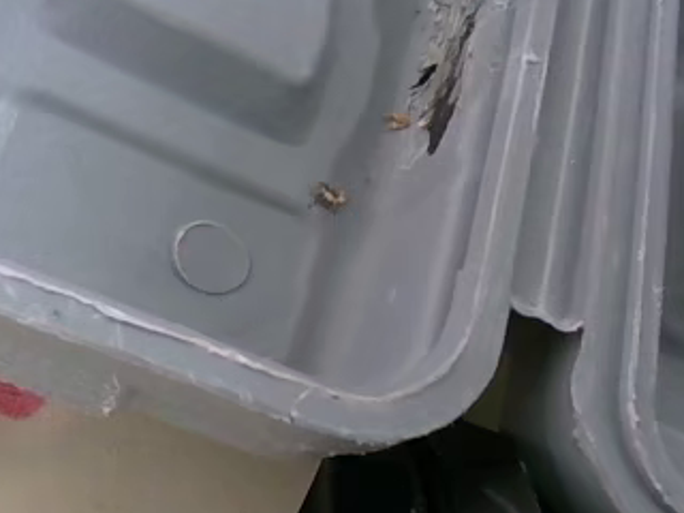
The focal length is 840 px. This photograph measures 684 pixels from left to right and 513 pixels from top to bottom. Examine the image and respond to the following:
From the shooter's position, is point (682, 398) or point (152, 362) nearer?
point (152, 362)

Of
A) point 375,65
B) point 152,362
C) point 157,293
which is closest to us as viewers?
point 152,362

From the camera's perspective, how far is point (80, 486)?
0.278ft

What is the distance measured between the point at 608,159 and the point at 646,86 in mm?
14

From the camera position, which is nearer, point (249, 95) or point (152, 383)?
point (152, 383)

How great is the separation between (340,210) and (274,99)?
14 mm

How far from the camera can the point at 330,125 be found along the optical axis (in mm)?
97

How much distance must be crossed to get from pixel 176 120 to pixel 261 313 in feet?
0.075

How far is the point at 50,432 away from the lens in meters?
0.086

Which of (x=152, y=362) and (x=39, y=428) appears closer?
(x=152, y=362)

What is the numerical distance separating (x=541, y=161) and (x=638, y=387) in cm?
2.4

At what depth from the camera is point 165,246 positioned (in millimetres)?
84

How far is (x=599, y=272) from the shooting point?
0.077m

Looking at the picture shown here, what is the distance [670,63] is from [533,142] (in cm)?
2.5

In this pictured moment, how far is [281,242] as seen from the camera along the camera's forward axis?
0.090m

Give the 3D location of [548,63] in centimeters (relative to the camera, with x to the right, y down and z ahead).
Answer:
(2.1, -2.0, 8.9)

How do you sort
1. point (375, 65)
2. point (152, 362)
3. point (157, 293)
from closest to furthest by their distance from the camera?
point (152, 362) → point (157, 293) → point (375, 65)

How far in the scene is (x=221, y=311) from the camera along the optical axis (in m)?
0.084

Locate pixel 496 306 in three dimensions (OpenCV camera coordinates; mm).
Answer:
(13, 5, 72)

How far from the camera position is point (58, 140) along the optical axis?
85 mm

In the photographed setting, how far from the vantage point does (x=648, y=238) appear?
3.18 inches

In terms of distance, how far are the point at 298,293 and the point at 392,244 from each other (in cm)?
1.1

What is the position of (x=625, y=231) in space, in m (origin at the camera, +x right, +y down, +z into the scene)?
(0.027, -0.002, 0.080)
